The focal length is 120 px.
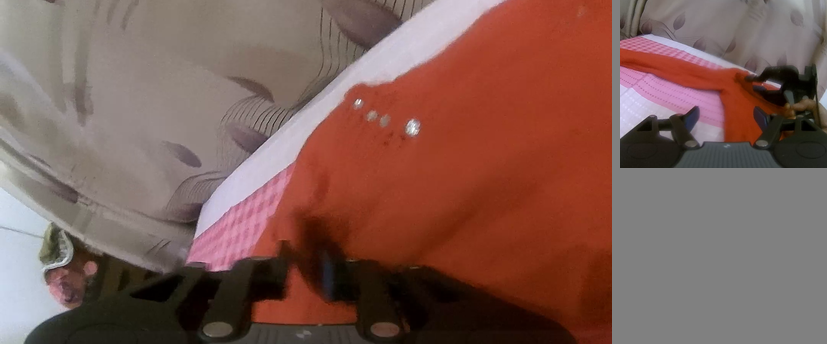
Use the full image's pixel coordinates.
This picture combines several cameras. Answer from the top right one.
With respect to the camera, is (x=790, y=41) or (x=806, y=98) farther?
(x=790, y=41)

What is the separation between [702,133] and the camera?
163mm

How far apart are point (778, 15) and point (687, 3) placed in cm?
39.8

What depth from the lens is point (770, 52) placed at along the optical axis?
49.9 cm

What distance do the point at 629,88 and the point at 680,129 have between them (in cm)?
16.3

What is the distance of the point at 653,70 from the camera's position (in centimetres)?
22.9

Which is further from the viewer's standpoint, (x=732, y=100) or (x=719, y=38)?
(x=719, y=38)

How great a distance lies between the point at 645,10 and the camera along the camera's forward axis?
1.209 ft

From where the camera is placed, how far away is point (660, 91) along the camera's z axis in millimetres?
201

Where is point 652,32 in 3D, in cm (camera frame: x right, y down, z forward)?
(-33.6, -23.9, 45.5)

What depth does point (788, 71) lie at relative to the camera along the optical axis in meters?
0.243

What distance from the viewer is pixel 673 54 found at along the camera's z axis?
14.39 inches

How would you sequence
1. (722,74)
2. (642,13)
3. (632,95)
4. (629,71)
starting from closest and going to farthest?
(632,95), (629,71), (722,74), (642,13)

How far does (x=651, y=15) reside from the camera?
1.313 ft

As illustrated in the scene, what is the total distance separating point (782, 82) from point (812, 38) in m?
0.406

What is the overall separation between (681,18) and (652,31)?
15.4 centimetres

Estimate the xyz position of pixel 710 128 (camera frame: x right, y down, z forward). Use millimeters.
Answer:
(-20, 69, 178)

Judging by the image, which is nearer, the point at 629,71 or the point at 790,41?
the point at 629,71

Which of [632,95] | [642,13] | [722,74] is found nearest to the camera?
[632,95]

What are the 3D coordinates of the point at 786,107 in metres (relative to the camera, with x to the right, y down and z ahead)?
(0.134, 0.051, 0.229)

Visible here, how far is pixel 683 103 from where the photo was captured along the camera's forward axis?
20.3cm

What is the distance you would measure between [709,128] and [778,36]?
47.7cm

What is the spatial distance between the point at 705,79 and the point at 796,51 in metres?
0.465
